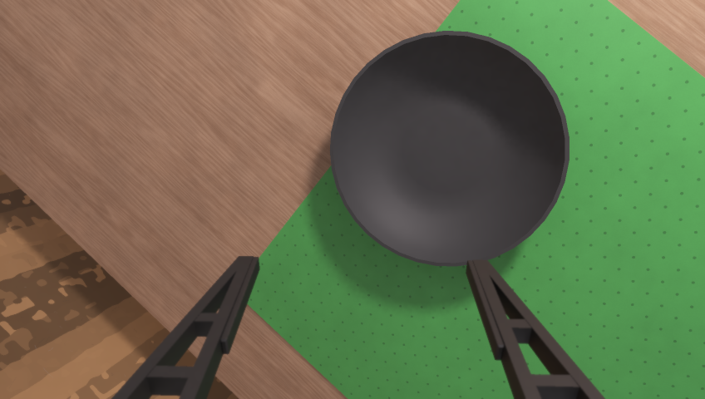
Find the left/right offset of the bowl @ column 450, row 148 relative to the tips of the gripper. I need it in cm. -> I'd say 7 cm to the right.
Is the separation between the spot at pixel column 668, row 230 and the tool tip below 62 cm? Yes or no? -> yes
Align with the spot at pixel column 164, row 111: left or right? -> That's left.
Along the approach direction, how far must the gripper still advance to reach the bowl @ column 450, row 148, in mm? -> 253 mm or so.
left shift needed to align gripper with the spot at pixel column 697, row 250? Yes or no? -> no
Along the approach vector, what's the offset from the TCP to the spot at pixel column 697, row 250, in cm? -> 19 cm.
